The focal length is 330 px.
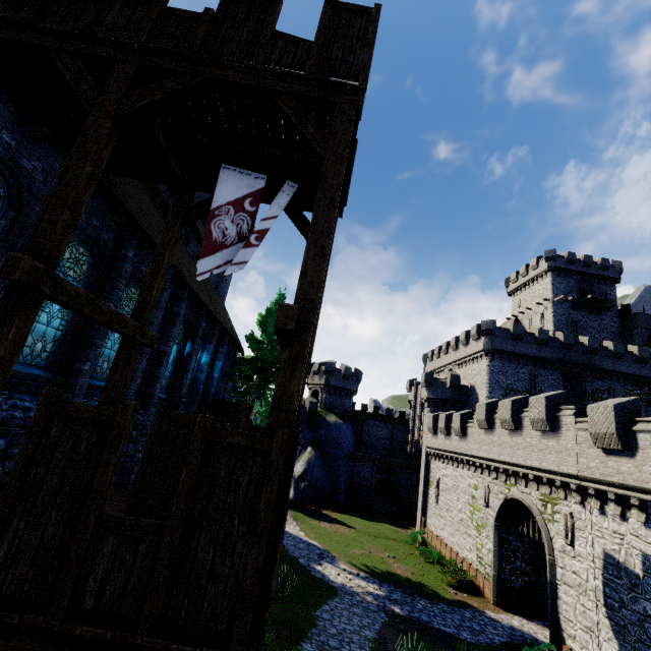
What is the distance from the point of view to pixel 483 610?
1905 cm

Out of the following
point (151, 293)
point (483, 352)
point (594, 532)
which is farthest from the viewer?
point (483, 352)

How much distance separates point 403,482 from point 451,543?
46.5ft

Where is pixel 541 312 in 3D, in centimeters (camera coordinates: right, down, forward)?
(3204, -188, 4825)

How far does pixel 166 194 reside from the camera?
61.7ft

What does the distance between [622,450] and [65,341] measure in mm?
20441

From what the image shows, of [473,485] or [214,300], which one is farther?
[473,485]

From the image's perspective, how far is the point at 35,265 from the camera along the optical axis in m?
4.29

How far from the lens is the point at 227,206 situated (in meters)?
7.67

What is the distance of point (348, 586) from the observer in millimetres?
19047

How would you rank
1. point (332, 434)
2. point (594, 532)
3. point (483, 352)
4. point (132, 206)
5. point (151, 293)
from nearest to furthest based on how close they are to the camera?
1. point (151, 293)
2. point (132, 206)
3. point (594, 532)
4. point (483, 352)
5. point (332, 434)

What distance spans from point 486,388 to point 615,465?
80.0 feet

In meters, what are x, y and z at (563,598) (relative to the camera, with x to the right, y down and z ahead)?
(11.28, 12.97, 15.45)

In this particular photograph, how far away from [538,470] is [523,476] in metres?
1.68

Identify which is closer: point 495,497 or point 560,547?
point 560,547

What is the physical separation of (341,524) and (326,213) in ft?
109

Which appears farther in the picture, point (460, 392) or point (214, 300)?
point (460, 392)

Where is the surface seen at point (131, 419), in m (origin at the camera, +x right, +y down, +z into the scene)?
(-2.36, 1.15, 3.96)

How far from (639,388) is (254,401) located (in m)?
43.8

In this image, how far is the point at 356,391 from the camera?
1919 inches

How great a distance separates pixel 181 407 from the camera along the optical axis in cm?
1900

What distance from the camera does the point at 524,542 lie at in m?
21.1

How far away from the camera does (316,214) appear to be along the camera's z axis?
494 cm
